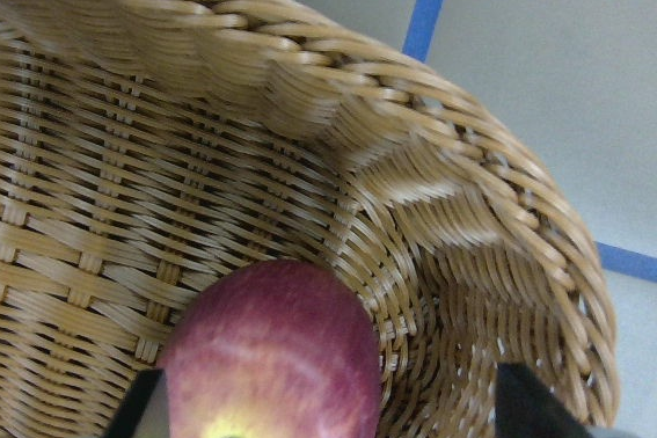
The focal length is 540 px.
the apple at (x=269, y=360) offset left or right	0.7 inches to the left
